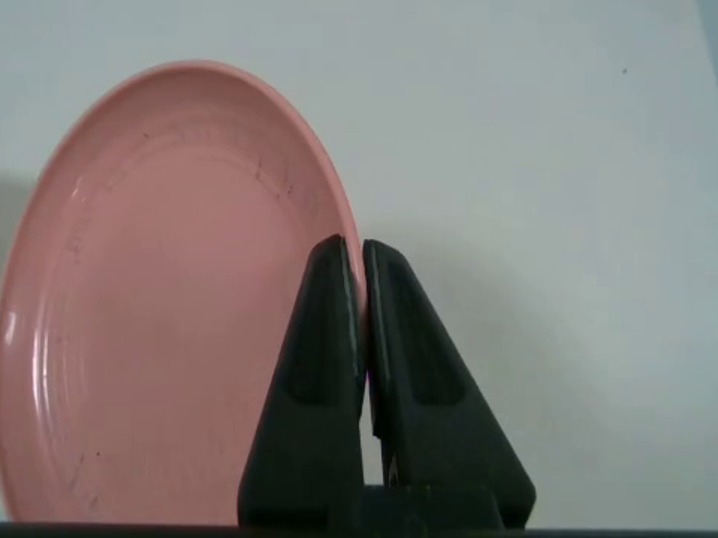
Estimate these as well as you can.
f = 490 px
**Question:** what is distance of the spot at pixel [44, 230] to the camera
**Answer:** Its depth is about 18.8 cm.

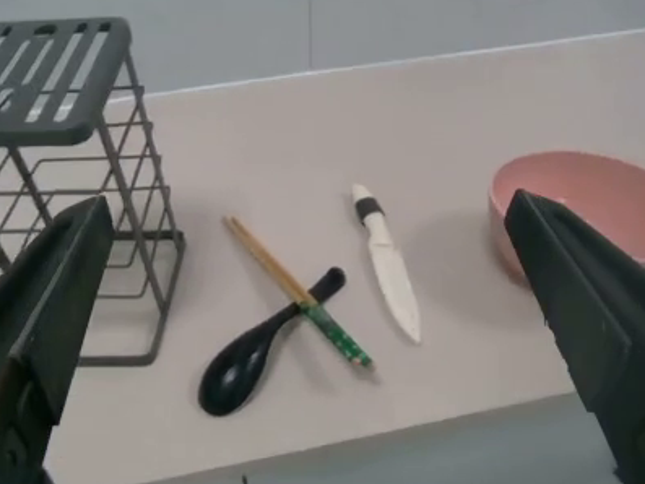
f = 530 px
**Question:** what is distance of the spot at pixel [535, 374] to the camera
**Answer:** Its depth is about 40.0 cm.

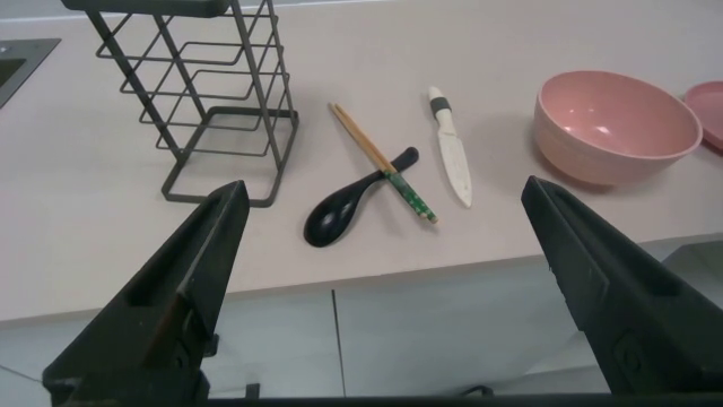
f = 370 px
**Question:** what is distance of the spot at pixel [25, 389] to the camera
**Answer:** Its depth is about 46.6 cm.

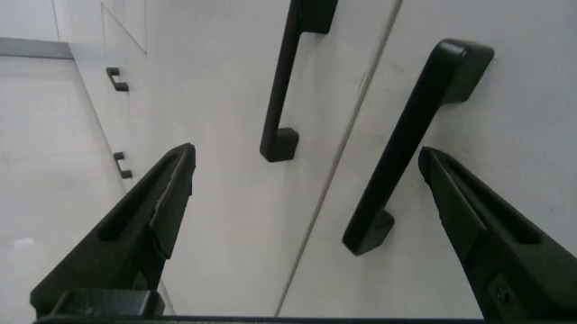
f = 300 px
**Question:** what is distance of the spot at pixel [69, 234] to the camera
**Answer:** Its depth is about 79.1 cm.

